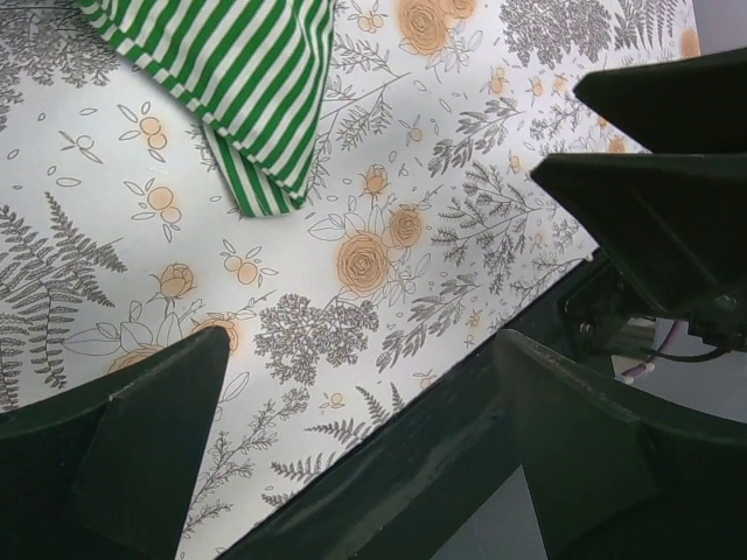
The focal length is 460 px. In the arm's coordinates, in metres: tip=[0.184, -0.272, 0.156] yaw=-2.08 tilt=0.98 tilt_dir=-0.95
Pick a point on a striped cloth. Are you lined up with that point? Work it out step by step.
Striped cloth: pixel (245, 63)
Where the gripper would land if it went straight down: (236, 308)
Gap right in the image ≈ -0.007 m
Gap up in the image ≈ 0.123 m
Image right, in the arm's axes = (cos(yaw), sin(yaw)) = (cos(-2.08), sin(-2.08)) = (-0.487, -0.873)
Image up, in the arm's axes = (-sin(yaw), cos(yaw)) = (0.873, -0.487)
Move = gap right × image right + gap up × image up = -0.007 × (-0.487, -0.873) + 0.123 × (0.873, -0.487) = (0.111, -0.054) m
Goal = tip + move = (0.184, -0.272) + (0.111, -0.054) = (0.295, -0.326) m
Distance to move = √(0.111² + (-0.054)²) = 0.123 m
Lined up (within 0.02 m)? 0.123 ≥ 0.02, so no
